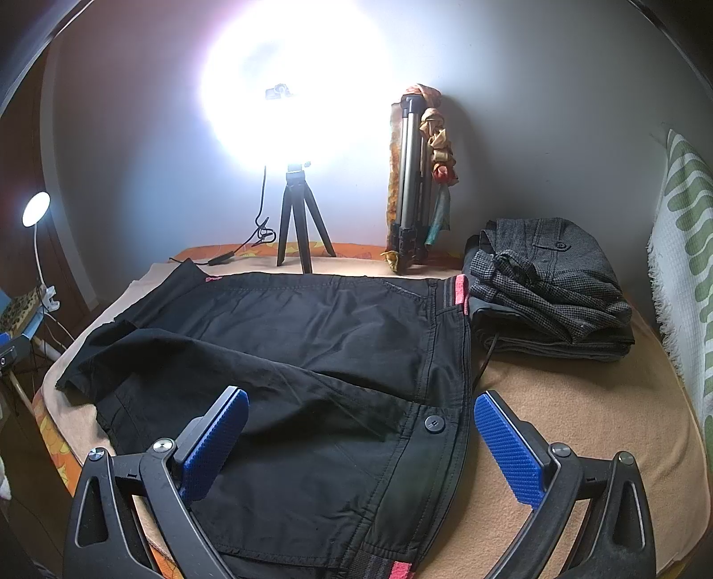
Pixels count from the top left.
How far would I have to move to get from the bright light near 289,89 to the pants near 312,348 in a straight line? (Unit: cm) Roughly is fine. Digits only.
43
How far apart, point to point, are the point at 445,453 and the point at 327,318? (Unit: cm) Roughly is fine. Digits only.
23
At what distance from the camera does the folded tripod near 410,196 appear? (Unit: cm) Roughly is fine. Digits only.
40
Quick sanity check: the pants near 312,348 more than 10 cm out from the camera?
Yes
